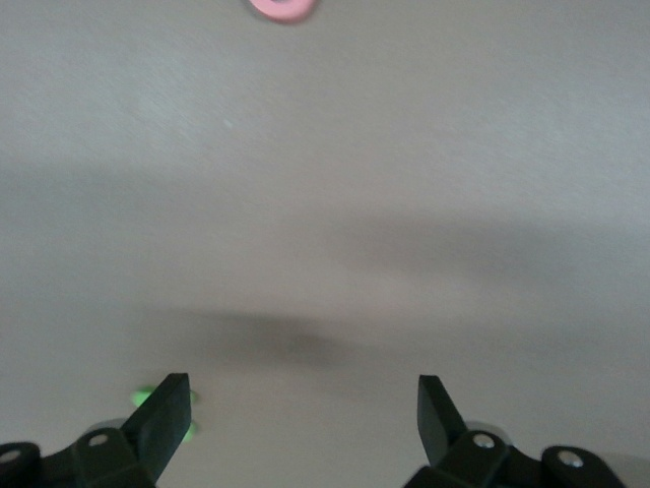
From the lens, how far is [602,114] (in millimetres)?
198

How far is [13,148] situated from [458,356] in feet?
0.874

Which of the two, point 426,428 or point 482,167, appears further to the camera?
point 482,167

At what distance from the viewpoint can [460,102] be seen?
0.198 metres

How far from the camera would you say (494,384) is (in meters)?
0.228

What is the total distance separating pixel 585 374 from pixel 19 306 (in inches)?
12.87

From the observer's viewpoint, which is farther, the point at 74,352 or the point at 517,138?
the point at 74,352

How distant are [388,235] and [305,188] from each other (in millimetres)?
51

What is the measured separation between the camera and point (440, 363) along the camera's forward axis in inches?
8.87

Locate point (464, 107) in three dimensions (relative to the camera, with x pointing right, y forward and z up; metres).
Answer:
(0.069, 0.198, 0.071)

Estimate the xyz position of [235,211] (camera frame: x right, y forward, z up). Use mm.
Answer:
(-50, 210, 19)

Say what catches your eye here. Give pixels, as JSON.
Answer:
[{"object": "pink letter", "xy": [283, 7]}]

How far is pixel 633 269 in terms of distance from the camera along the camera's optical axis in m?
0.214

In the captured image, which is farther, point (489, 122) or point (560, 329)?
point (560, 329)

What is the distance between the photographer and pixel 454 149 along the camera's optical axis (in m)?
0.203

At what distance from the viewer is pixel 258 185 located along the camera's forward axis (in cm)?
20.7

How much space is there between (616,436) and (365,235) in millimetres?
195

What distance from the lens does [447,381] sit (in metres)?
0.228
